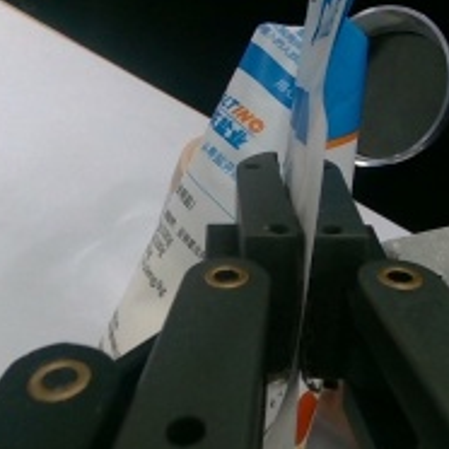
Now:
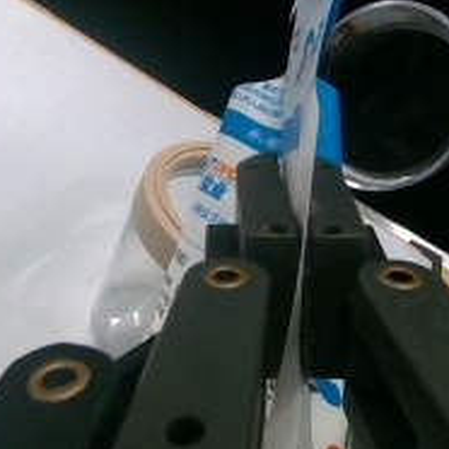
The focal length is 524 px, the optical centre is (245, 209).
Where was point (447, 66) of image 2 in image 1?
[431, 60]
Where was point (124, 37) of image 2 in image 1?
[151, 75]
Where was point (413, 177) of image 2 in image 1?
[407, 153]
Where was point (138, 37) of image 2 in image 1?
[164, 74]
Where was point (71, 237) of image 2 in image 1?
[115, 228]
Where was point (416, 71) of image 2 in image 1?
[405, 66]
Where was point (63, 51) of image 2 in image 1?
[103, 78]
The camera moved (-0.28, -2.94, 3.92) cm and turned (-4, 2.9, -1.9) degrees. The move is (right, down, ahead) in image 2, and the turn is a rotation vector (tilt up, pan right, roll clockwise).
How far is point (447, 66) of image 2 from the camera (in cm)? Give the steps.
In image 1: (431, 60)
Lens distortion: small
With the camera's turn undone = (431, 60) rotated by (4, -2.9, 1.9) degrees = (411, 28)
Shift in y = 28 − 66 = -38 px
Pixels from centre = 28 − 209 = -181 px
Depth = (focal length × move down − pixels from centre × move ahead) / shift = (524 × (-2.94) − (-181) × 3.92) / (-38) = (-1540.56 − (-709.52)) / (-38) = -831.04 / (-38) = 21.9 cm
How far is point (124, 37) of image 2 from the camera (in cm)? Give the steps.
In image 1: (151, 75)
Lens distortion: small
With the camera's turn undone = (151, 75) rotated by (4, -2.9, 1.9) degrees = (126, 30)
Shift in y = 30 − 37 = -7 px, too small to triangulate
Depth by eye ≈ 128.2 cm
